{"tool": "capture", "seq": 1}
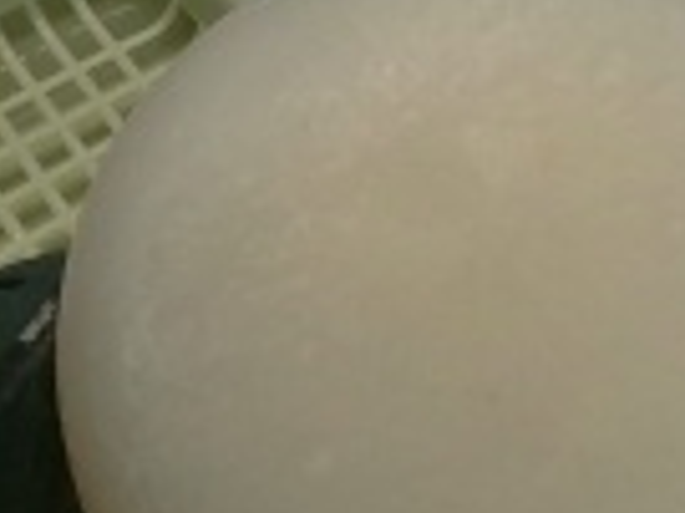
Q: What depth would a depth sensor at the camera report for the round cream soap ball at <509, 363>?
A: 70 mm
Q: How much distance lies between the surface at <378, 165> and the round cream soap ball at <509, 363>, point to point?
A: 16 mm
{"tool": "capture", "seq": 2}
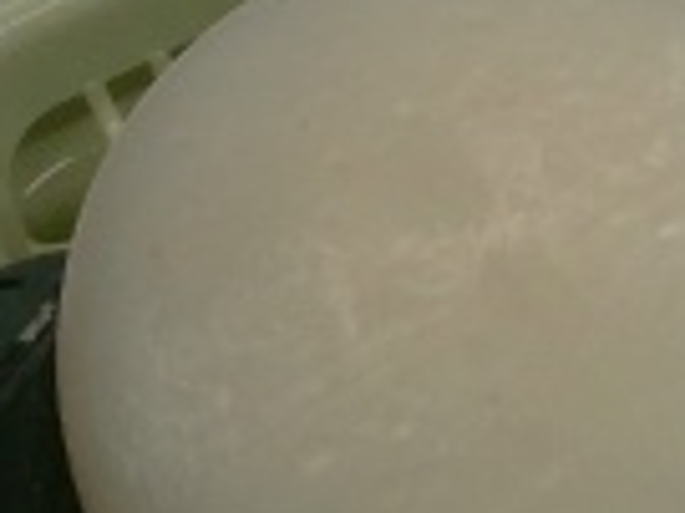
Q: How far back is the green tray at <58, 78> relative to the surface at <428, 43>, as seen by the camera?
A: 52 mm
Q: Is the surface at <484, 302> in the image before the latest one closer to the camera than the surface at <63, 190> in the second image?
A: yes
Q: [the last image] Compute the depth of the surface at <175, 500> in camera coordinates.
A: 71 mm
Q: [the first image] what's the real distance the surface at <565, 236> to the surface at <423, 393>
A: 14 mm
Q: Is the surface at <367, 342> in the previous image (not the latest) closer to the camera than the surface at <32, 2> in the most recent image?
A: yes
